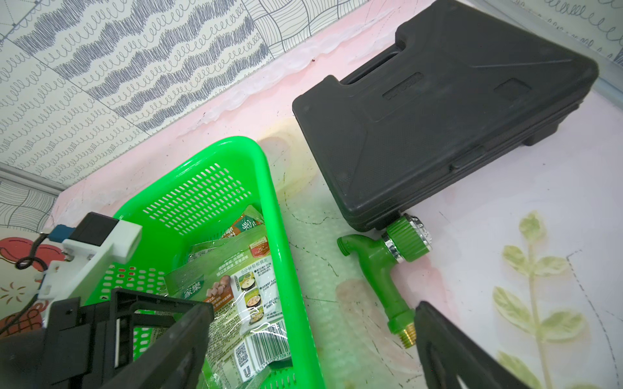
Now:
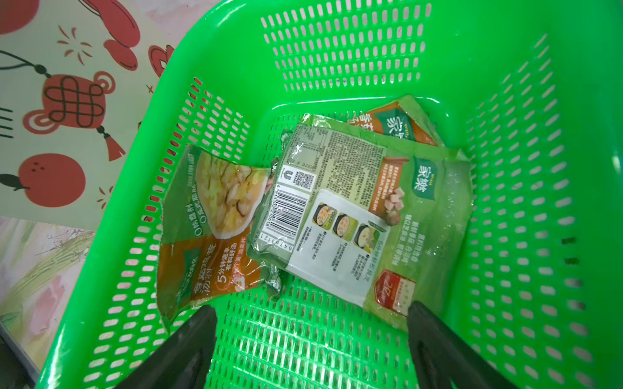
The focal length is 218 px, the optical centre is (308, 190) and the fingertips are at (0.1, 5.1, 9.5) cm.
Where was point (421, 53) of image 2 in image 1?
[240, 184]
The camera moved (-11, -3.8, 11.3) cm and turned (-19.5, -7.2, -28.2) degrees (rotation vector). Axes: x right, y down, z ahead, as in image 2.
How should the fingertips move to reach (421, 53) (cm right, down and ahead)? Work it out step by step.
In image 1: (240, 184)
Lens distortion: small
Corrected for the turn = (240, 184) rotated by (19.5, 7.2, 28.2) degrees = (294, 82)
Shift in x = 294 - 421 = -127 px
Pixels from centre = 294 - 308 = -14 px
Depth = (focal length * move right - pixels from centre * move ahead) / shift = (218 * (-11) - (-14) * 11.3) / (-127) = (-2398 - (-158.2)) / (-127) = -2239.8 / (-127) = 17.6 cm
Right of the camera ≈ 9.1 cm
Down from the camera ≈ -10.3 cm
From the fingertips = (right, down, depth) - fingertips = (9.1, -10.3, 17.6) - (0.1, 5.1, 9.5) = (9.0, -15.4, 8.1) cm
Would the fingertips close on that exact spot? no
